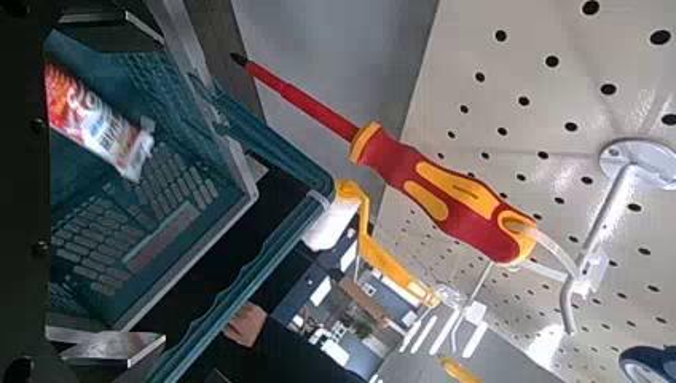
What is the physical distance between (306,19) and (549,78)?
22.6 cm

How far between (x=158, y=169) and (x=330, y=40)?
0.235 metres

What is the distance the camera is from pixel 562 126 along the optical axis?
196 millimetres

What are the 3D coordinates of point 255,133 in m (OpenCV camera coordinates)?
(-0.057, -0.042, 0.233)

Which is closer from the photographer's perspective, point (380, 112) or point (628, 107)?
point (628, 107)

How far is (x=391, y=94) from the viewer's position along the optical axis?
324mm

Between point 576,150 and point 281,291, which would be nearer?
point 576,150

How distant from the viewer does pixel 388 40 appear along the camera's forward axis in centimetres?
28.0

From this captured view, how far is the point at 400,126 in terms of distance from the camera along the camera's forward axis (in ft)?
1.132

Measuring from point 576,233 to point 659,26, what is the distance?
153 millimetres

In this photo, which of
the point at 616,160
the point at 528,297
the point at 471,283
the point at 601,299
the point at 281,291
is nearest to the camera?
the point at 616,160

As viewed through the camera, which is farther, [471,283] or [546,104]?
[471,283]

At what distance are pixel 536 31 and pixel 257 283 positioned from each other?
0.197 metres

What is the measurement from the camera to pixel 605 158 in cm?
19.1

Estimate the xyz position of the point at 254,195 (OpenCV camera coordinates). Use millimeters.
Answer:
(-95, 0, 383)

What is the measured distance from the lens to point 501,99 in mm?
209

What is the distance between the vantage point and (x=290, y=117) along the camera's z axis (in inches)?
20.12

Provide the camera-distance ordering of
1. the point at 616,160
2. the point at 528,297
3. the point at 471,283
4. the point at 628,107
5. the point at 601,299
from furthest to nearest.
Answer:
the point at 471,283 → the point at 528,297 → the point at 601,299 → the point at 616,160 → the point at 628,107

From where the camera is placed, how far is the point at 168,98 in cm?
30.0

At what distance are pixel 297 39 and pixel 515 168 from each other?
0.249m

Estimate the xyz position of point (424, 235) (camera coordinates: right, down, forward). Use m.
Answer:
(0.101, 0.048, 0.414)

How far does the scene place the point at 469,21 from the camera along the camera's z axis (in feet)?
0.613

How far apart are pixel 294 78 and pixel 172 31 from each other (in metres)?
0.234
